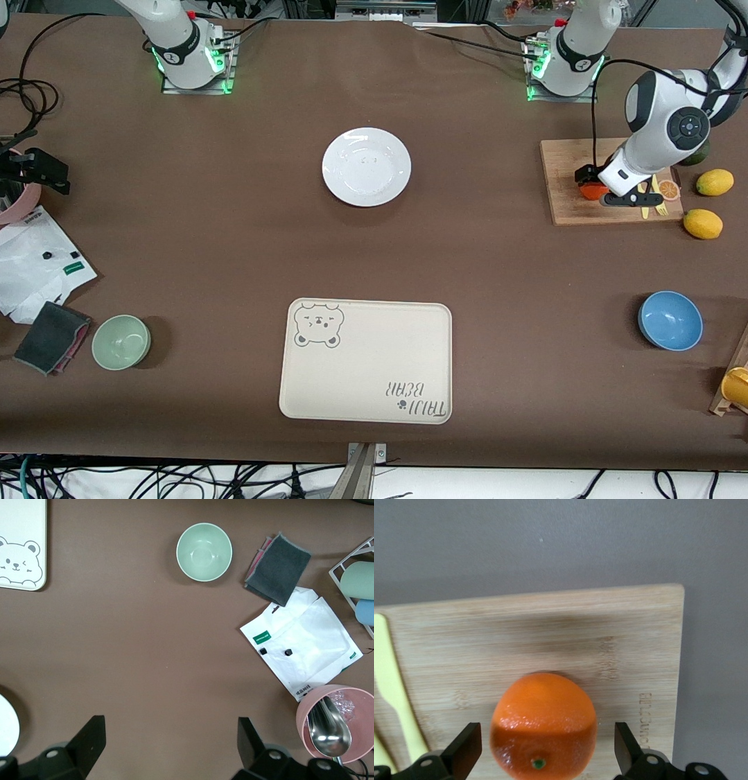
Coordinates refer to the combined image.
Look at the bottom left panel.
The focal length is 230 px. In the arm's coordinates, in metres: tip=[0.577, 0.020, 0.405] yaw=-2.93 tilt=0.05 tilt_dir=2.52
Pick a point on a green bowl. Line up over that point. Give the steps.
Green bowl: at (204, 552)
Going straight down, the gripper lands at: (177, 639)
Offset right in the image ≈ 0.067 m
Offset up in the image ≈ 0.207 m
Image right, in the arm's axes = (cos(yaw), sin(yaw)) = (cos(-2.93), sin(-2.93)) = (-0.978, -0.210)
Image up, in the arm's axes = (-sin(yaw), cos(yaw)) = (0.210, -0.978)
Move = offset right × image right + offset up × image up = 0.067 × (-0.978, -0.210) + 0.207 × (0.210, -0.978) = (-0.022, -0.217) m
New position = tip + move = (0.577, 0.020) + (-0.022, -0.217) = (0.555, -0.197) m
Length of the move = √((-0.022)² + (-0.217)²) = 0.218 m
Lined up before the move (within 0.02 m)? 0.218 ≥ 0.02, so no
